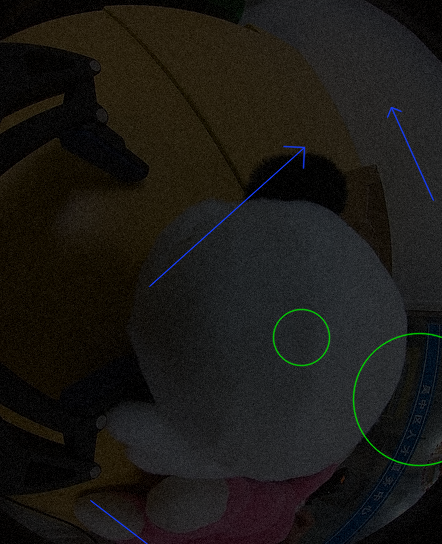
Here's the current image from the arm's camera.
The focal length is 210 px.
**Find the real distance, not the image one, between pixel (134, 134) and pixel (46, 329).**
~14 centimetres

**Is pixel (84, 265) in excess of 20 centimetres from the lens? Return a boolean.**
False

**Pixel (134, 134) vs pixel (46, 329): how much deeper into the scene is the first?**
~3 centimetres

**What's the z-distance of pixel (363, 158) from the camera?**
~59 centimetres

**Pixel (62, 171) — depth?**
~10 centimetres

